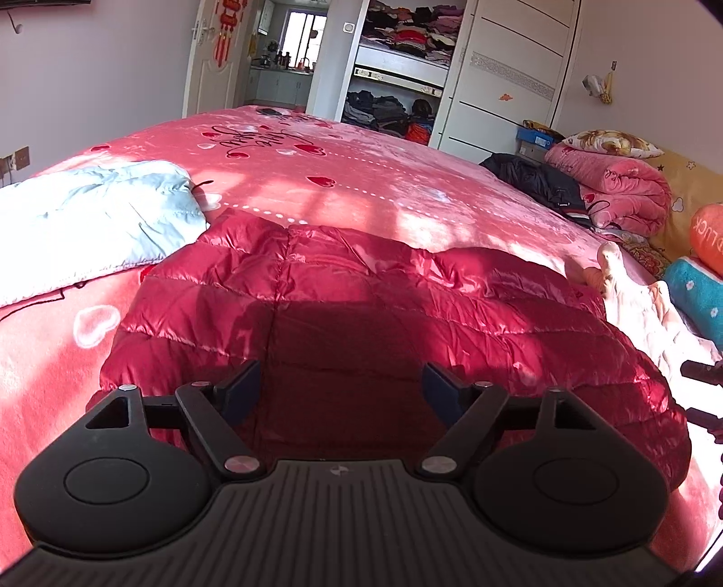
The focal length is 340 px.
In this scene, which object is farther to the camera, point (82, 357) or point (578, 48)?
point (578, 48)

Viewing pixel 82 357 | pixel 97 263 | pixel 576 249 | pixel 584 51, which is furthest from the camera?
pixel 584 51

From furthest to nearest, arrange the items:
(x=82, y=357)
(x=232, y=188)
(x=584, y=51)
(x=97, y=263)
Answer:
(x=584, y=51) > (x=232, y=188) > (x=97, y=263) > (x=82, y=357)

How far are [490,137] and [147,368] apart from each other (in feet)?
9.184

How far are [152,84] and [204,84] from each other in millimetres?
604

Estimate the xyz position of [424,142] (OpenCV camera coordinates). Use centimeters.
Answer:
(62.2, -115.5, 243.1)

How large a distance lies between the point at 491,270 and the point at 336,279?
17.3 cm

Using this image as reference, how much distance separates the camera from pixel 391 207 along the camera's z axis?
590 mm

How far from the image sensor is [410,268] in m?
0.325

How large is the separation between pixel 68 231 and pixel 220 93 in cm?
293.7

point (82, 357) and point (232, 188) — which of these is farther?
point (232, 188)

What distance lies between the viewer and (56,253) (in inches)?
9.40

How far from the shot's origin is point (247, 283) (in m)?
0.244

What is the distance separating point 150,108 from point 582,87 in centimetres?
313.6

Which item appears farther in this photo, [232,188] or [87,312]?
[232,188]

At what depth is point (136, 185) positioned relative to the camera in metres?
0.337

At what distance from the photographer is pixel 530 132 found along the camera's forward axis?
2031 mm

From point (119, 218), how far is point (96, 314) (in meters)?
0.113

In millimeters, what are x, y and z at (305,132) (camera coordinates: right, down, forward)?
(-137, -534, 1055)

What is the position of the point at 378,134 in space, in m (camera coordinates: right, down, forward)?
(0.151, -0.705, 1.424)

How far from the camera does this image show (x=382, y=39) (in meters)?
2.073

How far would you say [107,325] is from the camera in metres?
0.239

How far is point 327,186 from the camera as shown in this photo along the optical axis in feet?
1.995
